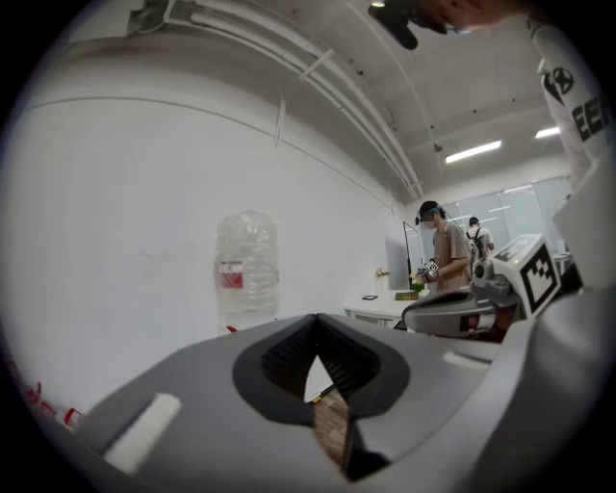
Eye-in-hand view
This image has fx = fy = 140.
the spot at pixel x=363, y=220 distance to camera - 1.66 m.
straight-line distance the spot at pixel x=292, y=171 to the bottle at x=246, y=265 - 0.84 m.
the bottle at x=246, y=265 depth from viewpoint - 0.49 m.
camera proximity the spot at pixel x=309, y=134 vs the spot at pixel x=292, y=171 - The spot at pixel x=292, y=171.
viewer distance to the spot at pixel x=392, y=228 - 2.35 m.
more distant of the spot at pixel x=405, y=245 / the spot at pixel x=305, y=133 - The spot at pixel x=405, y=245.
